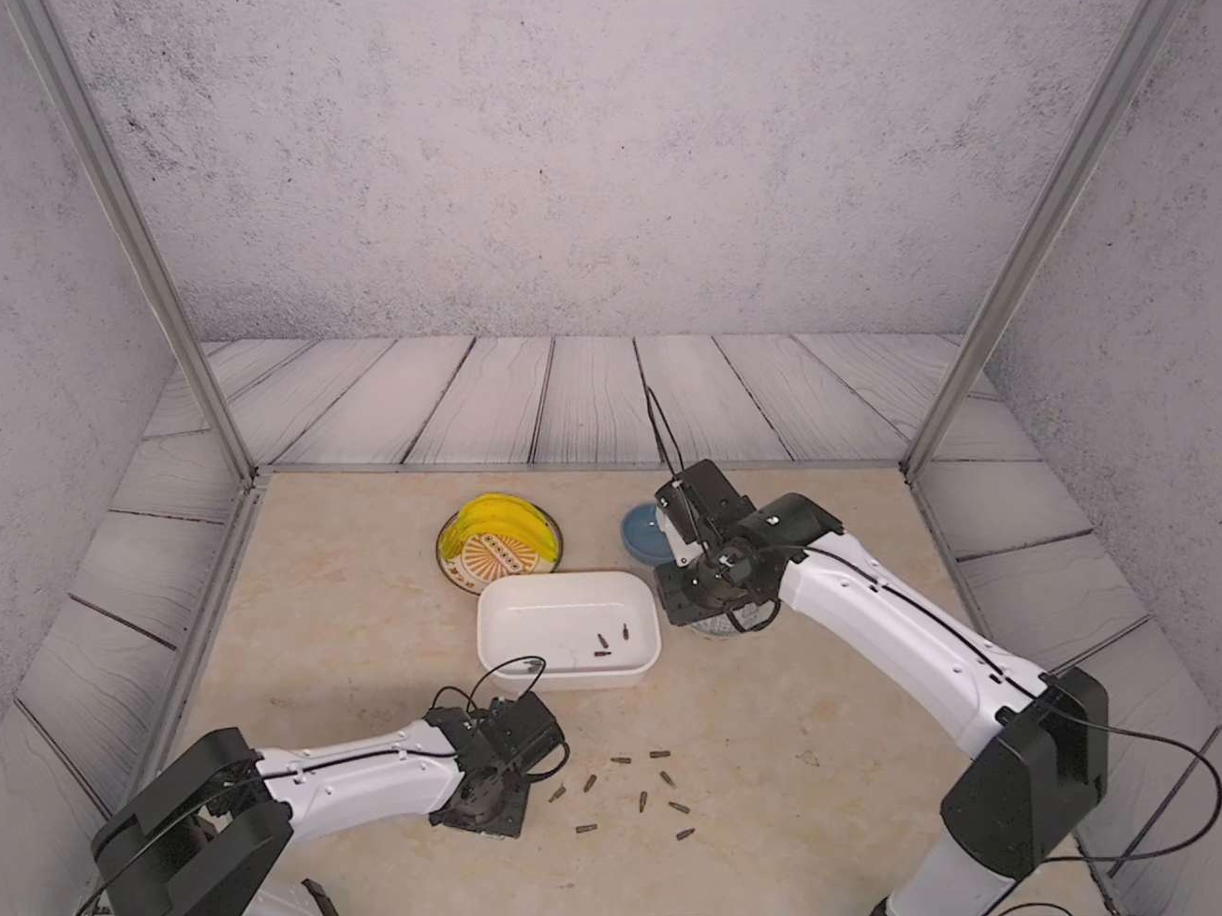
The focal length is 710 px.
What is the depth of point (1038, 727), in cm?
49.7
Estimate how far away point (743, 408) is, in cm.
118.5
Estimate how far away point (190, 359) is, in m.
1.067
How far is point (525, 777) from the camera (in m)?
0.785
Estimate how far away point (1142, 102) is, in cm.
79.3
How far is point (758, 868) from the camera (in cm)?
81.4
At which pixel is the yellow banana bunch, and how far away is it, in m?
(491, 513), 1.093 m
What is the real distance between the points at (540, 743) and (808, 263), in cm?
74.9
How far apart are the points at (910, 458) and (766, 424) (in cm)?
27.0
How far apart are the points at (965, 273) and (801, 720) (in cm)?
66.9
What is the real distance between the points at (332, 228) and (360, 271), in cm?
6.7
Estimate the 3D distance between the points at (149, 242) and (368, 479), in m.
0.474
